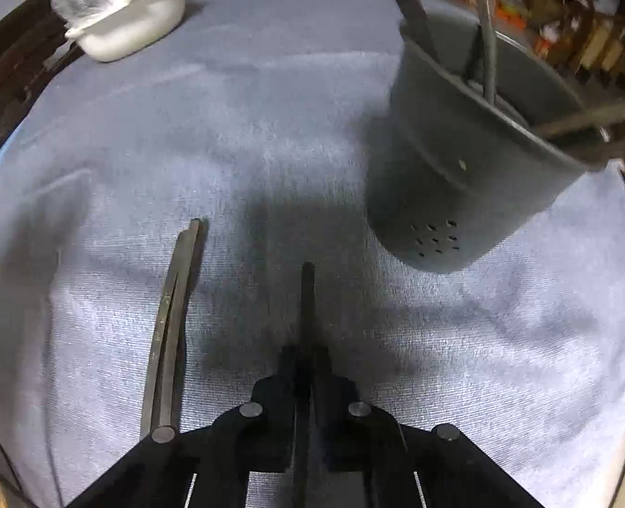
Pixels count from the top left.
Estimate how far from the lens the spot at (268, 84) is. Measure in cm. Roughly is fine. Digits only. 19
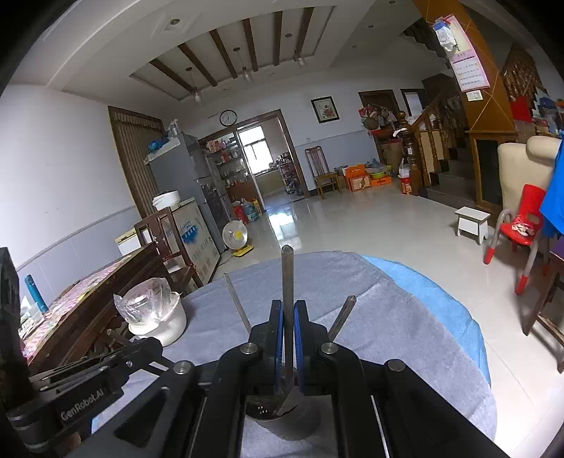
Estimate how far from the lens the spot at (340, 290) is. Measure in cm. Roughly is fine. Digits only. 46
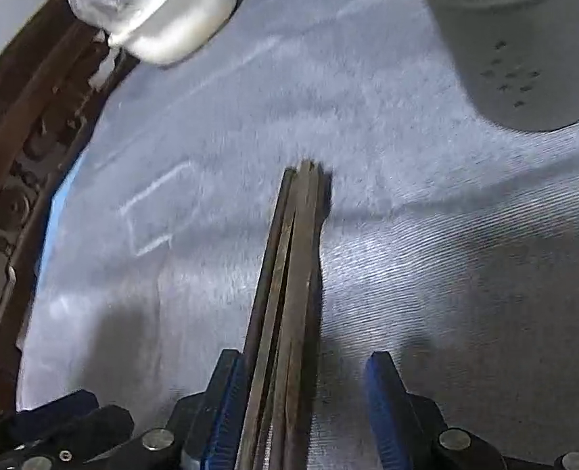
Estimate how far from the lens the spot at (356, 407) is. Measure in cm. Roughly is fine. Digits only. 15
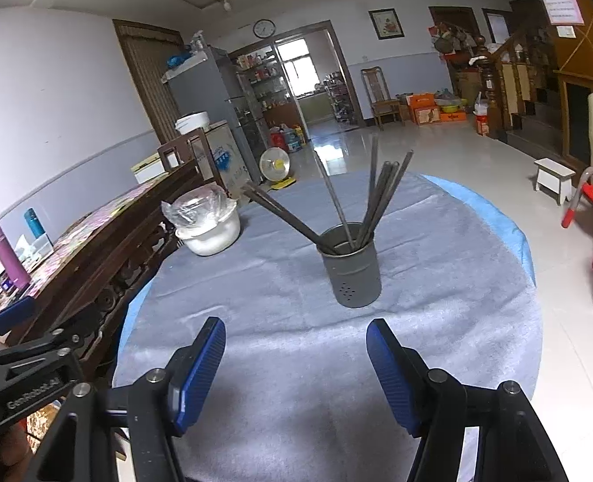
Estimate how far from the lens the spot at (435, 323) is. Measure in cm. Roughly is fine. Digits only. 30
